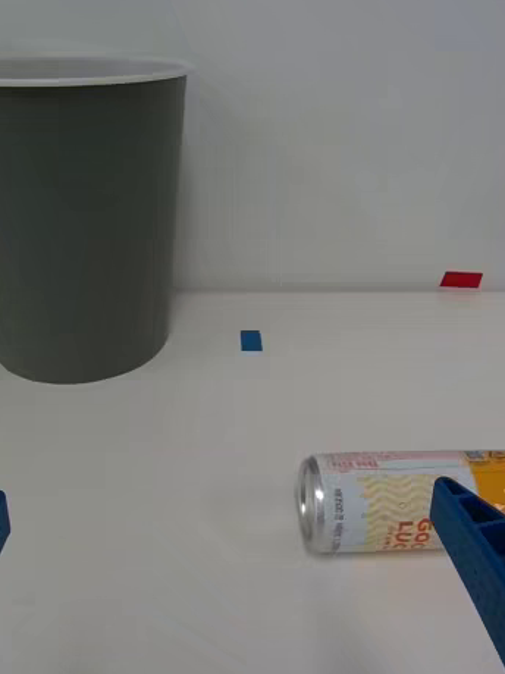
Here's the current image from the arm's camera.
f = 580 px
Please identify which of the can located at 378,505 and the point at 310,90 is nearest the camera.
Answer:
can located at 378,505
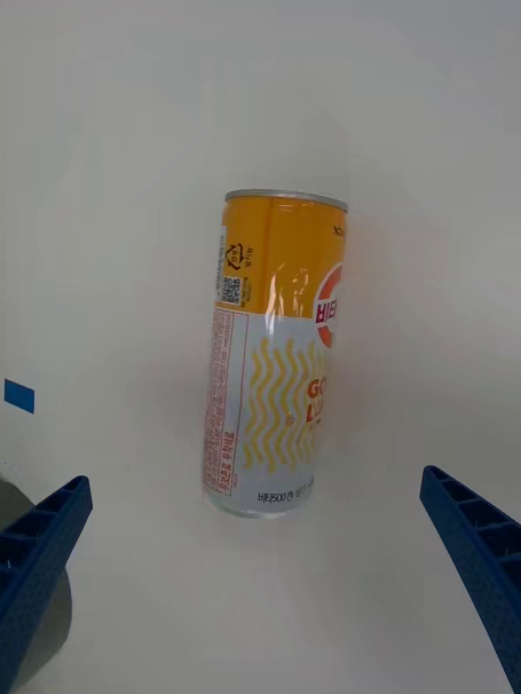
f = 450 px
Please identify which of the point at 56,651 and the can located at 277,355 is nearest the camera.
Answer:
can located at 277,355
